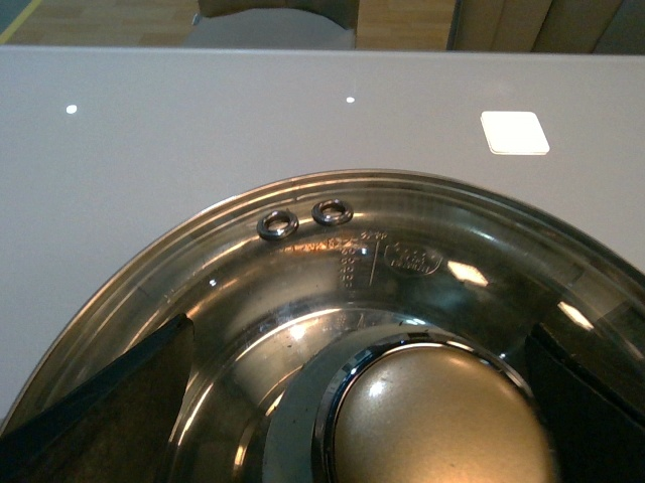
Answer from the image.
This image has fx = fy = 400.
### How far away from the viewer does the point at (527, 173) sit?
382 mm.

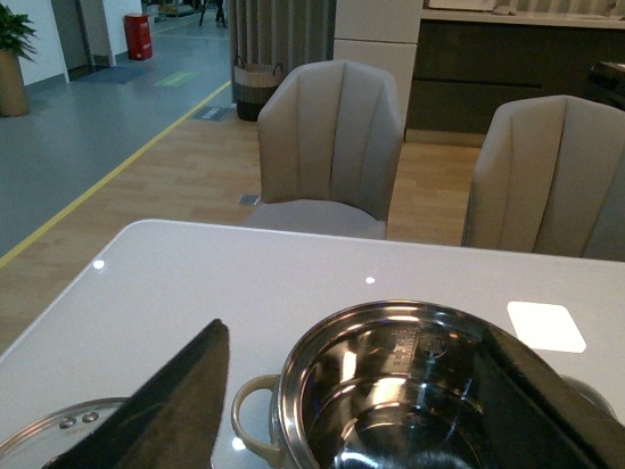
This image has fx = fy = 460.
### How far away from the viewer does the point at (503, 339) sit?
93 mm.

